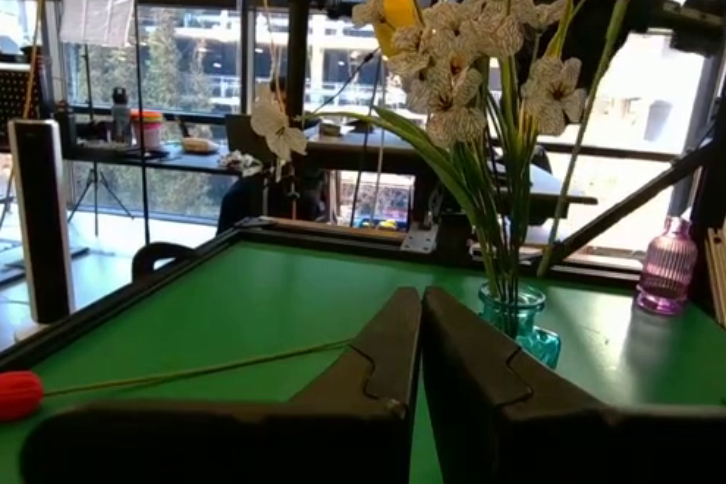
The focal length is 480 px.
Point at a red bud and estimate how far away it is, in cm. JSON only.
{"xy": [0, 395], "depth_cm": 34.3}
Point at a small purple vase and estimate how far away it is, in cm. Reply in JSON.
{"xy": [666, 264], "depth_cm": 63.9}
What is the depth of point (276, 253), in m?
0.76
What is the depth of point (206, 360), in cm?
44.8
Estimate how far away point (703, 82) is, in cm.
304.9
